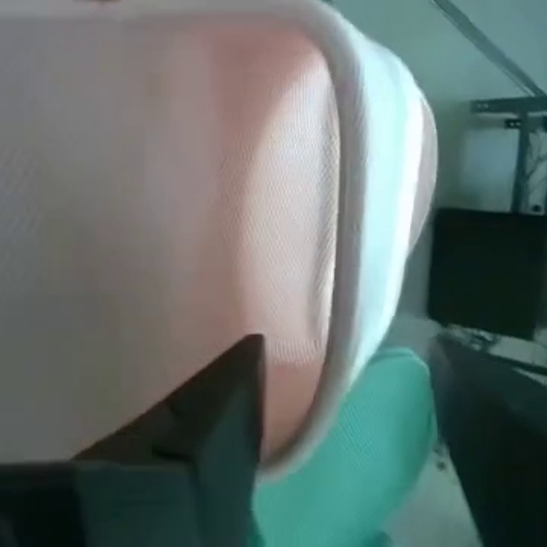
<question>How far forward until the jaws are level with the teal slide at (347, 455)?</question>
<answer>5.1 centimetres</answer>
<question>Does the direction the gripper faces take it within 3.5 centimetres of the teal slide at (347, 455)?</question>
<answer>nope</answer>
